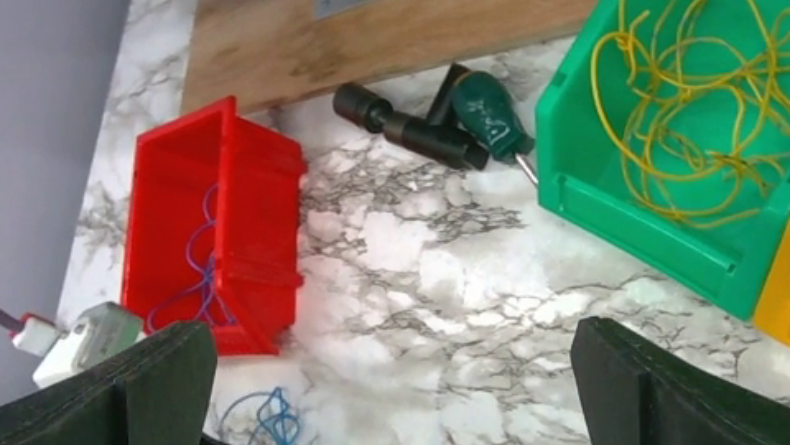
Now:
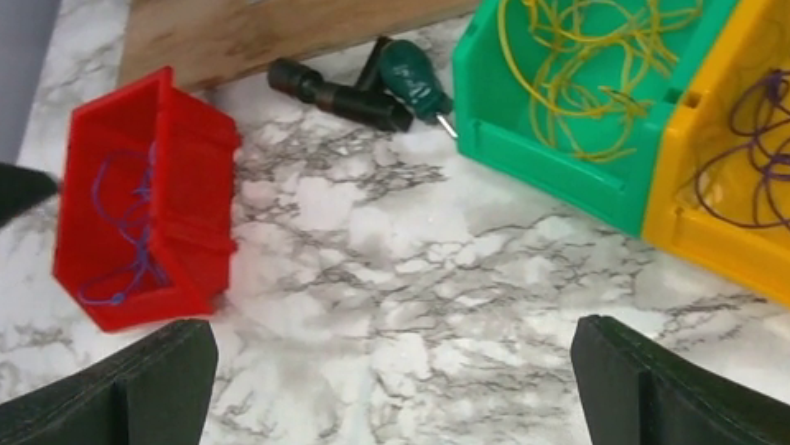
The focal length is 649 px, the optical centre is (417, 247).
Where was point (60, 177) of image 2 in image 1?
[128, 198]
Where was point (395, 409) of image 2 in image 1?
out of view
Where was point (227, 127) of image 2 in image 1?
[293, 153]
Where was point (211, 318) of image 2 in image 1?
[278, 356]
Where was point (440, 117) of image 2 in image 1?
[518, 158]
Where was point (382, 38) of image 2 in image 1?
[456, 66]
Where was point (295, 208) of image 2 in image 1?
[362, 244]
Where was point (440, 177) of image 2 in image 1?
[517, 223]
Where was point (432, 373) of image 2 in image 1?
[506, 438]
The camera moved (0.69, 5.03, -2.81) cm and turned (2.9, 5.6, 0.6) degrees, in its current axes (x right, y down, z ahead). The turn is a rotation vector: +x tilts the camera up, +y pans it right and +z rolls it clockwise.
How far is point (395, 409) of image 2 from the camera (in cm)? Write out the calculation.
Match in image 1: out of view, so can't triangulate
Estimated depth ~ 40.0 cm
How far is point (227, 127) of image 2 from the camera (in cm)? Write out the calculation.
Match in image 1: (293, 153)
Lens distortion: small
With the camera's turn undone = (293, 153) rotated by (-2.9, -5.6, -0.6) degrees = (226, 186)
Parallax in y = 186 - 127 = 59 px
Pixels from centre = 186 - 247 = -61 px
Depth = (focal length * move down - pixels from centre * move ahead) / parallax = (649 * 5.03 - (-61) * (-2.81)) / 59 = (3264.47 - 171.41) / 59 = 3093.06 / 59 = 52.4 cm
